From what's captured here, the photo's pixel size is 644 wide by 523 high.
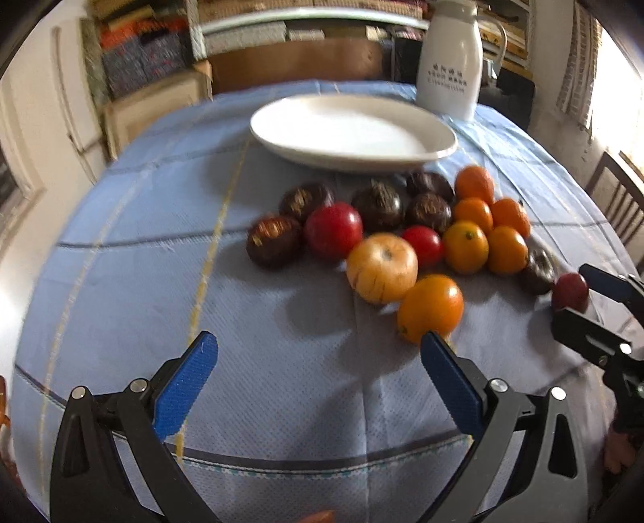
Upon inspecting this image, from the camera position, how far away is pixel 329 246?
150 mm

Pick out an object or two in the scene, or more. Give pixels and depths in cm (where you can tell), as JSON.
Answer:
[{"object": "white thermos jug", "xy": [450, 60]}, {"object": "pale yellow apple", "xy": [381, 268], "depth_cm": 12.9}, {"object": "wooden chair", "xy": [616, 197]}, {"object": "empty white plate", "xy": [350, 133], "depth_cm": 29.6}]

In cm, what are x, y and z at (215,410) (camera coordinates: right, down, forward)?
(-5.6, 7.9, 10.9)

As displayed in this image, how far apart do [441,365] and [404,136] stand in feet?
1.016

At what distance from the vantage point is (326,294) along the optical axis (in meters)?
0.155

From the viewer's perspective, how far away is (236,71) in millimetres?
850

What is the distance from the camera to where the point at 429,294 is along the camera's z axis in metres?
0.116

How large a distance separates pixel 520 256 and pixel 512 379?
0.283ft

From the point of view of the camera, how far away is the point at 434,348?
9.5cm

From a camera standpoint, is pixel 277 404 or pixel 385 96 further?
pixel 385 96

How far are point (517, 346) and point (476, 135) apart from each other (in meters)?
0.410

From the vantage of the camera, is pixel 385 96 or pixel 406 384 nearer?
pixel 406 384

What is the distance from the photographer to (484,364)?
0.386ft

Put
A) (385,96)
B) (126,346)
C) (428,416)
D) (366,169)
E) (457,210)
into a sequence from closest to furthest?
1. (428,416)
2. (126,346)
3. (457,210)
4. (366,169)
5. (385,96)

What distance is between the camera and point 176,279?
6.47 inches

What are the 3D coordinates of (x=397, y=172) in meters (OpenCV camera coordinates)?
(0.073, -0.086, 0.209)

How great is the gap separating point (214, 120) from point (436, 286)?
1.557ft

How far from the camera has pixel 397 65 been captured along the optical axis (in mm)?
839
